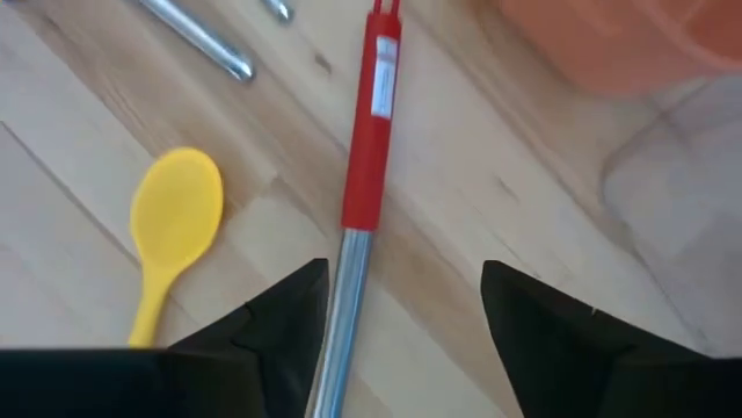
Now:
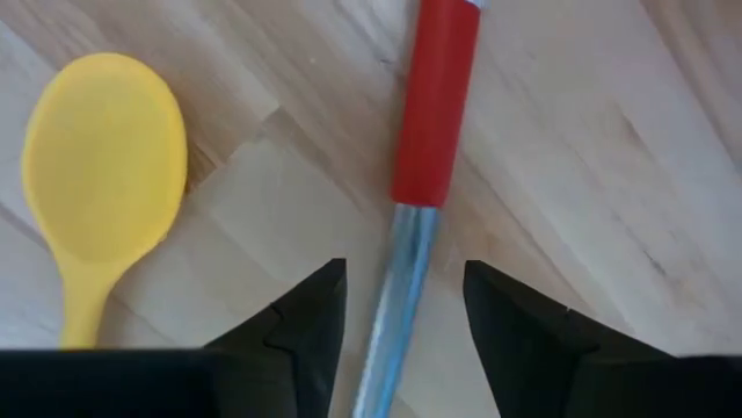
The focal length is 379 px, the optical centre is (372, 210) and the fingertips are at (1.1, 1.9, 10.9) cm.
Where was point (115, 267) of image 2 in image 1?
[172, 271]
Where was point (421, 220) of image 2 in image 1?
[362, 238]
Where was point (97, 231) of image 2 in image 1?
[167, 247]
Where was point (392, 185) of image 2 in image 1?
[342, 216]
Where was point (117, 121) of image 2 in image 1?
[186, 185]
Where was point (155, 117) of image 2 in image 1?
[207, 182]
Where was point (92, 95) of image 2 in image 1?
[174, 171]
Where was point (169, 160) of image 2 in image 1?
[213, 205]
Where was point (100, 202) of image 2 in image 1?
[170, 230]
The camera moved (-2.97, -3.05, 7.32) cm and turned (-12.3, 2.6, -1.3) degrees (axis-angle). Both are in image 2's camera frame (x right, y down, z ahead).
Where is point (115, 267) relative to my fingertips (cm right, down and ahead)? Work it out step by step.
Same point in image 1: (172, 271)
Lens distortion: small
Corrected for the turn = (172, 271) rotated by (12.3, -2.6, 1.3) degrees = (151, 185)
Parallax in y = 185 − 267 = -82 px
Pixels from centre = 185 − 210 = -25 px
Depth = (focal length × move down − pixels from centre × move ahead) ÷ parallax = (379 × (-3.05) − (-25) × 7.32) ÷ (-82) = (-1155.95 − (-183)) ÷ (-82) = -972.95 ÷ (-82) = 11.9 cm
Right of the camera = (x − centre x) × depth ÷ focal length = (115 − 372) × 11.9 ÷ 379 = -8.1 cm
Down from the camera = (y − centre y) × depth ÷ focal length = (267 − 210) × 11.9 ÷ 379 = 1.8 cm
From the fingertips = (right, down, depth) − fingertips = (-8.1, 1.8, 11.9) − (1.1, 1.9, 10.9) = (-9.2, -0.1, 1.0) cm
Would closing now pinch that exact spot? no
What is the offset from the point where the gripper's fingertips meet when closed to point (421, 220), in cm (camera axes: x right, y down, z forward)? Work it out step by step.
Same point in image 1: (362, 238)
Lens distortion: small
Corrected for the turn = (362, 238) rotated by (12.3, -2.6, 1.3) degrees = (345, 156)
Parallax in x = 345 − 421 = -76 px
Pixels from centre = 345 − 372 = -27 px
Depth = (focal length × move right − pixels from centre × move ahead) ÷ parallax = (379 × (-2.97) − (-27) × 7.32) ÷ (-76) = (-1125.63 − (-197.64)) ÷ (-76) = -927.99 ÷ (-76) = 12.2 cm
Right of the camera = (x − centre x) × depth ÷ focal length = (421 − 372) × 12.2 ÷ 379 = 1.6 cm
Down from the camera = (y − centre y) × depth ÷ focal length = (220 − 210) × 12.2 ÷ 379 = 0.3 cm
From the fingertips = (right, down, depth) − fingertips = (1.6, 0.3, 12.2) − (1.1, 1.9, 10.9) = (0.5, -1.6, 1.3) cm
Would closing now pinch that exact spot? no
